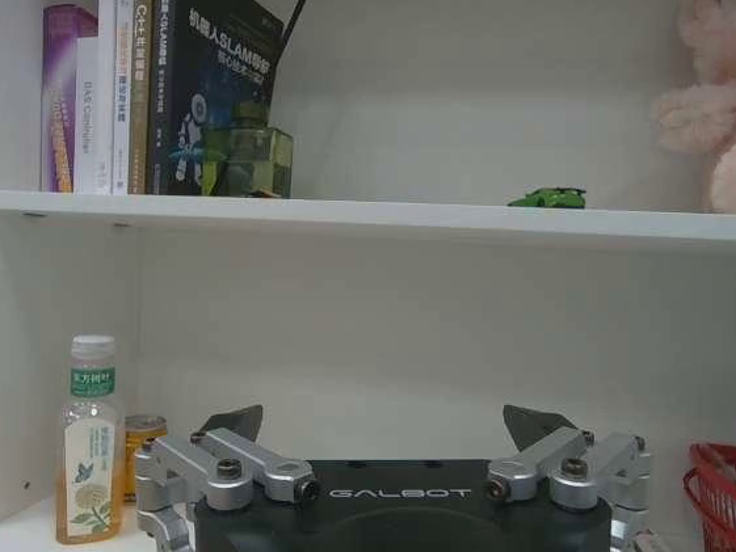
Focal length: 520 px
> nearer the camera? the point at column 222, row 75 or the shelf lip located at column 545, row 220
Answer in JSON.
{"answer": "shelf lip located at column 545, row 220"}
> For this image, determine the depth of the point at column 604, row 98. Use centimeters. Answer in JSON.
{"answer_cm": 60.2}
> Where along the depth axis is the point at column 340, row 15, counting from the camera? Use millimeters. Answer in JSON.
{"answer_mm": 665}
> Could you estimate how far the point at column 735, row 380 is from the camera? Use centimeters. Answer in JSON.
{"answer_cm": 57.9}
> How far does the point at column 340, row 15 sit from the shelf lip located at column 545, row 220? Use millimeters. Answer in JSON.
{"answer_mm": 432}
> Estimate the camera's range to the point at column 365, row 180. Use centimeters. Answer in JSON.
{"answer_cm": 66.3}
